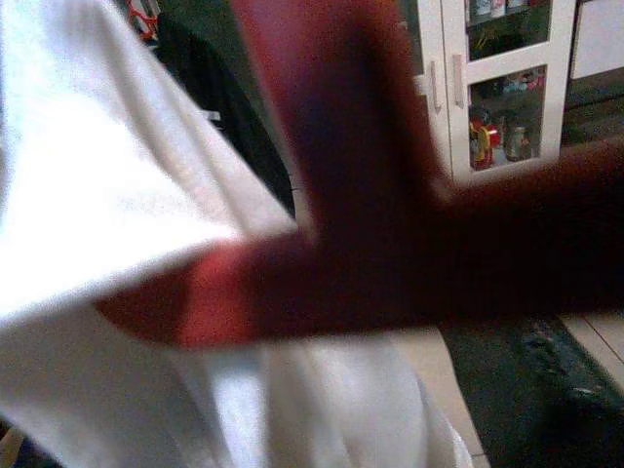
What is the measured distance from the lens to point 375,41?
0.231 ft

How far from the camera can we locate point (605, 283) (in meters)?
0.095

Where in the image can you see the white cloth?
(118,194)

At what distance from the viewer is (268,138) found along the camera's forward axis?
0.778 metres

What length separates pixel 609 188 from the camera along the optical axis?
94mm

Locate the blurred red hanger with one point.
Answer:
(390, 253)

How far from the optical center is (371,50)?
7.0cm
